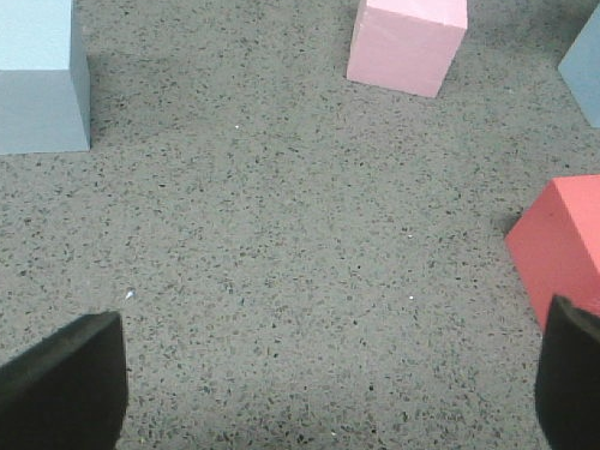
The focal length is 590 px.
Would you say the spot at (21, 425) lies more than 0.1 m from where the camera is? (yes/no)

no

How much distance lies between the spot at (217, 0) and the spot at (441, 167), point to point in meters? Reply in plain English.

Around 0.198 m.

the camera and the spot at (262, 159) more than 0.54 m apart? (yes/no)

no

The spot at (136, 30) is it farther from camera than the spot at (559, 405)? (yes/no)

yes

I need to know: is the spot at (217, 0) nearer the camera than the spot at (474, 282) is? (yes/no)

no

